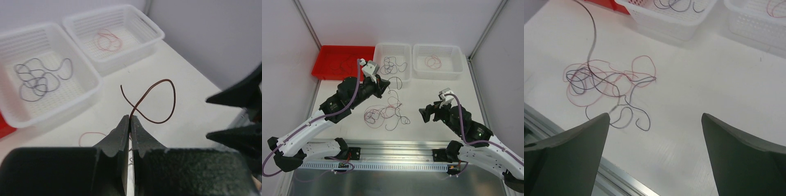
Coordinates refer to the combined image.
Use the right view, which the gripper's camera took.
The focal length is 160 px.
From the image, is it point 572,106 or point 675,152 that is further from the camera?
point 572,106

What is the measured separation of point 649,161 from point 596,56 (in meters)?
0.358

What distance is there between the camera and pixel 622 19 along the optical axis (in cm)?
55.3

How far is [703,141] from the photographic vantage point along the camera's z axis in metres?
0.365

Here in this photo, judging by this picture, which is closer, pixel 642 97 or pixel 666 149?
pixel 666 149

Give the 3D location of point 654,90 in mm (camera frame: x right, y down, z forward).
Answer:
(0, -25, 434)

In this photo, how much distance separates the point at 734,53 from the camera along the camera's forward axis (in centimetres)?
44.2

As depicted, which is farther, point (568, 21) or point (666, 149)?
point (568, 21)

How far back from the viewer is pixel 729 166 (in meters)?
0.094

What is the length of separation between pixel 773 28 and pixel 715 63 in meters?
0.146

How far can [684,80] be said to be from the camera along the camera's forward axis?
16.99 inches

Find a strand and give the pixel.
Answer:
[595, 32]

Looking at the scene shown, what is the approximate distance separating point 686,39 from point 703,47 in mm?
55

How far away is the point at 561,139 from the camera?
83 mm

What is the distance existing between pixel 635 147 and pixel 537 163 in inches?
13.15

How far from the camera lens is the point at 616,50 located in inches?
19.79

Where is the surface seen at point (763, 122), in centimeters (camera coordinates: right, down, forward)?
(25.2, 5.6, 36.2)

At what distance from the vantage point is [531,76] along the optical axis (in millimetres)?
508
